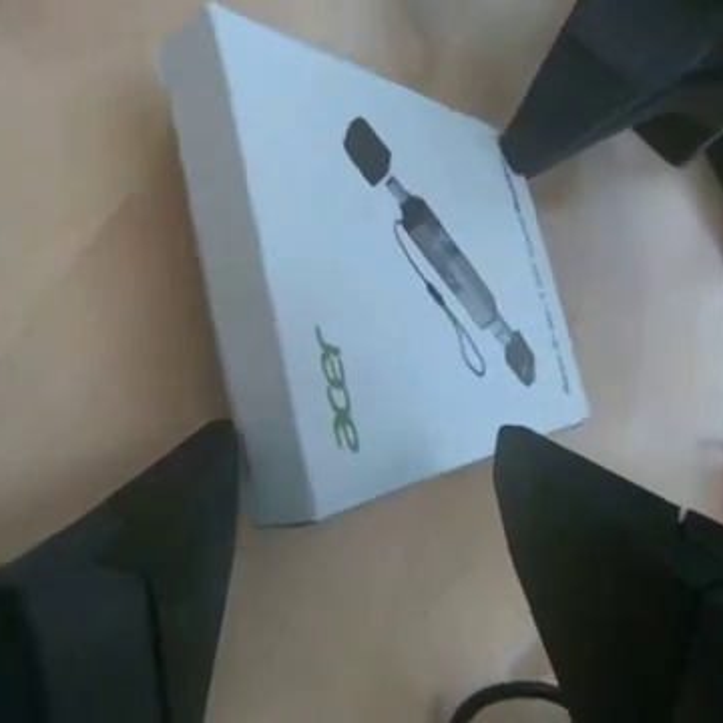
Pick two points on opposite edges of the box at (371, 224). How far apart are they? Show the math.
Physical size ≈ 7.6 cm
Edges: (339, 60), (421, 478)
Apparent size = √((421 − 339)² + (478 − 60)²) = 426 px
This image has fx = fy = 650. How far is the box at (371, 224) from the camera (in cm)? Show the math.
Distance from the camera = focal length × physical size / apparent size = 650 × 7.6 / 426 = 11.6 cm
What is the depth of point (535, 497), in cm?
8.7
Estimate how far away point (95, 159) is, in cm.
10.5
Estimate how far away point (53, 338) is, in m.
0.10
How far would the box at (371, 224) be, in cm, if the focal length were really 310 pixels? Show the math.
Distance from the camera = focal length × physical size / apparent size = 310 × 7.6 / 426 = 5.5 cm
